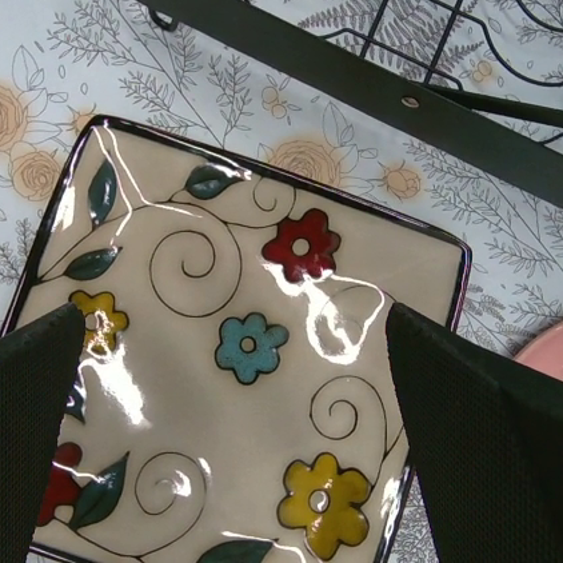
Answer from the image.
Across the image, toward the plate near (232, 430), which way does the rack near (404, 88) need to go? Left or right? left
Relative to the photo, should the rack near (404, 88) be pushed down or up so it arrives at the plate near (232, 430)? down
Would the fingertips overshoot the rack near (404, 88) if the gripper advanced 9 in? yes
